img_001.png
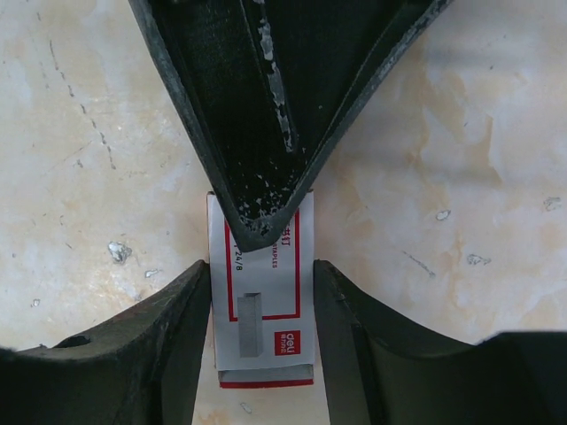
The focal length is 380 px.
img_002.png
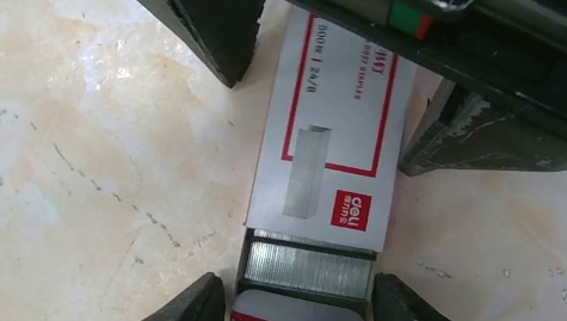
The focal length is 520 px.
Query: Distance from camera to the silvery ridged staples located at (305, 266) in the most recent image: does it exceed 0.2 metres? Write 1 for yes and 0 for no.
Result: 0
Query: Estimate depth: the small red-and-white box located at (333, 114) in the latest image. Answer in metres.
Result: 0.146 metres
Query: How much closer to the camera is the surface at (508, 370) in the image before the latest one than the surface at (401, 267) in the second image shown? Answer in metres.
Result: 0.113 metres
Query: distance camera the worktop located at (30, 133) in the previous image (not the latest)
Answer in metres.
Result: 0.137 metres
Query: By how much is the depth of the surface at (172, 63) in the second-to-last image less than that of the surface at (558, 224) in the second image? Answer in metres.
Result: 0.073 metres
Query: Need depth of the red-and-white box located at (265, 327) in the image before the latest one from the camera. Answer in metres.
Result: 0.150 metres
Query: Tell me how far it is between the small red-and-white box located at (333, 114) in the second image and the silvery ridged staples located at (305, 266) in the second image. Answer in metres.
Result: 0.044 metres
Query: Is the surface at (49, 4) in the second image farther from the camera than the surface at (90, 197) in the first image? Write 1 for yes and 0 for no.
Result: 1
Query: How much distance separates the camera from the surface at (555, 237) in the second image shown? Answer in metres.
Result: 0.148 metres
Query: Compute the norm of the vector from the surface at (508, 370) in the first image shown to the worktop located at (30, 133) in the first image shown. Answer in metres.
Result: 0.158 metres
